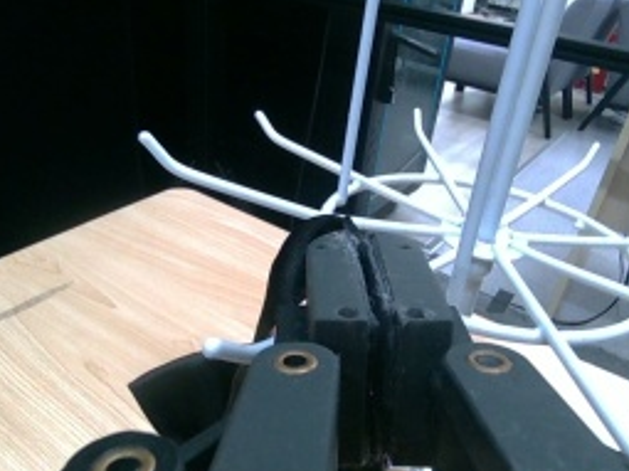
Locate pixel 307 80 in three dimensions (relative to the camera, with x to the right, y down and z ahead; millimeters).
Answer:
(-18, -373, 1301)

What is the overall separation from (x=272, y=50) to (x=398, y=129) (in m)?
0.522

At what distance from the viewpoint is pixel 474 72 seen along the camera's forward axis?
9.373 feet

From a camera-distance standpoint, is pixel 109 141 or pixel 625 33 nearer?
pixel 109 141

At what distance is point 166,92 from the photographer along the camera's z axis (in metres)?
1.381

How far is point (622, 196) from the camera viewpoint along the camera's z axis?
1289 millimetres

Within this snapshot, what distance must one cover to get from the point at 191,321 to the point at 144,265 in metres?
0.091

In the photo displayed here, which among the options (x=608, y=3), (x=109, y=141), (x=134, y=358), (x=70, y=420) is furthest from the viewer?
(x=608, y=3)

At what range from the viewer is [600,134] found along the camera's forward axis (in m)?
3.062

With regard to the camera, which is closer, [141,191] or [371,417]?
[371,417]

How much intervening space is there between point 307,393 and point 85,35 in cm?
127.0

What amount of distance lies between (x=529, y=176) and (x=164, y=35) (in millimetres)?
1752

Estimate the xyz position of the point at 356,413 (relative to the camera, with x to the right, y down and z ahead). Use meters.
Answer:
(0.006, 0.027, 0.079)

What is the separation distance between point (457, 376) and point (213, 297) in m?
0.398

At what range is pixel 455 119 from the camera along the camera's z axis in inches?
120.62

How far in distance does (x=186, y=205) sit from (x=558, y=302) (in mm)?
1294

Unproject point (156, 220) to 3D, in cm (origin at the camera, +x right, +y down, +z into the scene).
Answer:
(-16.1, -1.5, 55.0)

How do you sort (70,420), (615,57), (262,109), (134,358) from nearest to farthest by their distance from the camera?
1. (70,420)
2. (134,358)
3. (615,57)
4. (262,109)

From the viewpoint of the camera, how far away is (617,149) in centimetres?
126.4

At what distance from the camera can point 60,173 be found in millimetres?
1217

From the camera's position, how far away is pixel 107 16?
3.858ft

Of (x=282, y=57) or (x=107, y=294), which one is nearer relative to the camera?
(x=107, y=294)

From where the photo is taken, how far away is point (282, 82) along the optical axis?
4.406ft
